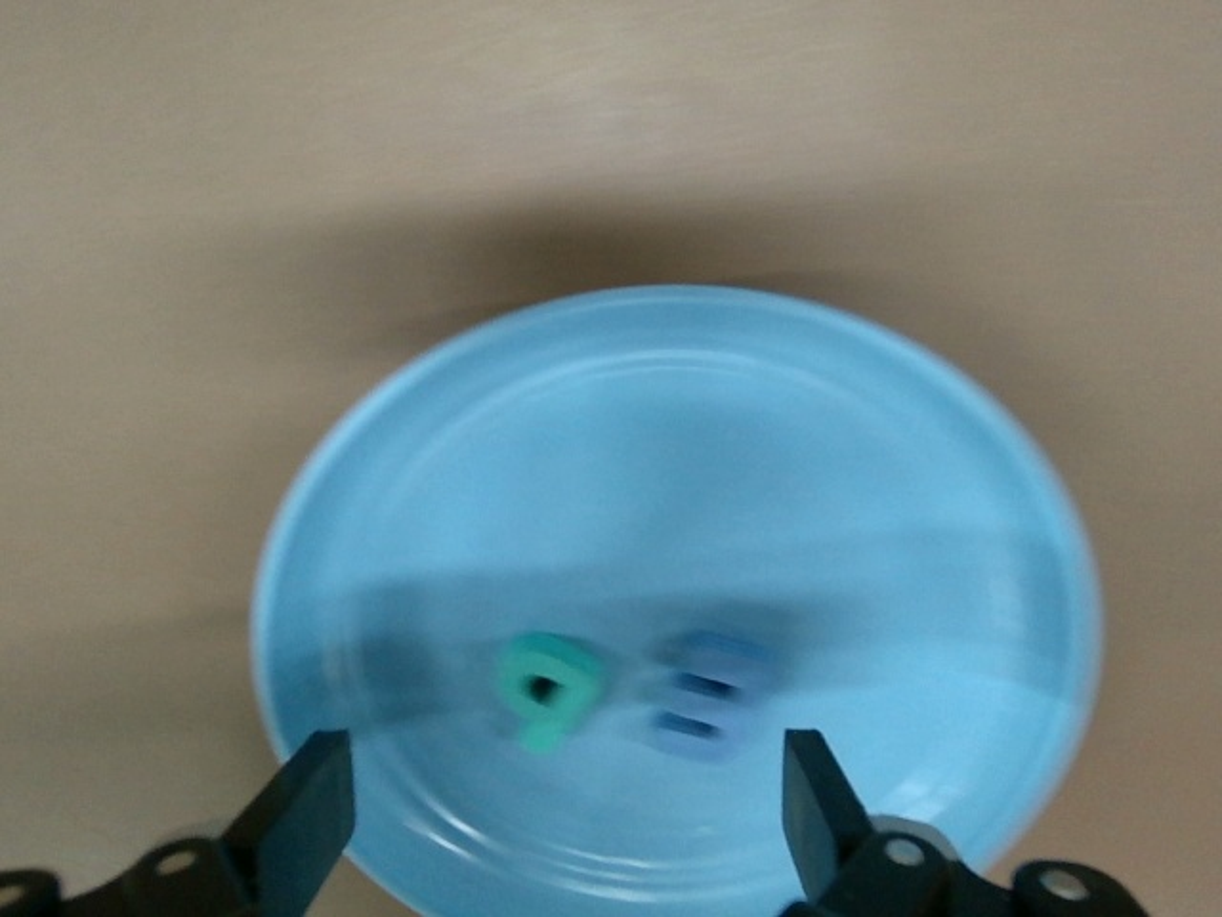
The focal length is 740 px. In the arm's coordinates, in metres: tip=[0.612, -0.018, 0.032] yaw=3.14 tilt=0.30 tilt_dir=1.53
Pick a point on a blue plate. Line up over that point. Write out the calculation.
Blue plate: pixel (621, 472)
Where the gripper would land: (577, 671)
Gap right in the image ≈ 0.013 m
Gap up in the image ≈ 0.052 m
Image right, in the arm's axes = (cos(yaw), sin(yaw)) = (cos(3.14), sin(3.14)) = (-1.000, 0.002)
Image up, in the arm's axes = (-sin(yaw), cos(yaw)) = (-0.002, -1.000)
Move = gap right × image right + gap up × image up = 0.013 × (-1.000, 0.002) + 0.052 × (-0.002, -1.000) = (-0.013, -0.052) m
Goal = tip + move = (0.612, -0.018) + (-0.013, -0.052) = (0.599, -0.070) m
Length of the move = √((-0.013)² + (-0.052)²) = 0.054 m
Lined up to begin with (within 0.02 m)? 0.054 ≥ 0.02, so no
